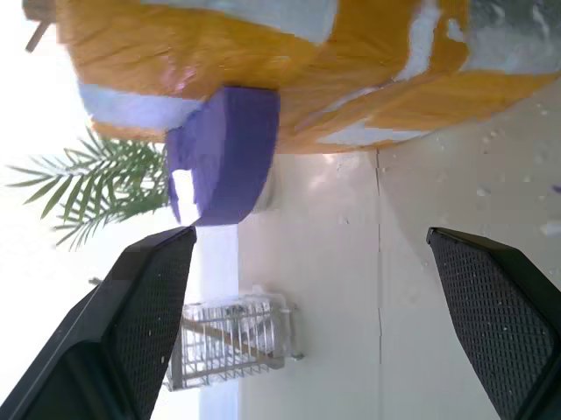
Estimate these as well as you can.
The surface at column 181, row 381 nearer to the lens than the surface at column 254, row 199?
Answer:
nope
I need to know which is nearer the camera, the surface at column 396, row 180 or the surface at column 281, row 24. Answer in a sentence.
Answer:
In this photo, of the surface at column 396, row 180 and the surface at column 281, row 24, the one closer to the camera is the surface at column 281, row 24.
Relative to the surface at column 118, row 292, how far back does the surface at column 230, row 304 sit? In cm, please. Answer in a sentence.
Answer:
From the viewpoint, the surface at column 230, row 304 is farther than the surface at column 118, row 292 by approximately 33.9 cm.
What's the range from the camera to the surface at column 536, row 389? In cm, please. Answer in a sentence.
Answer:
The distance between the lens and the surface at column 536, row 389 is 6.3 cm.
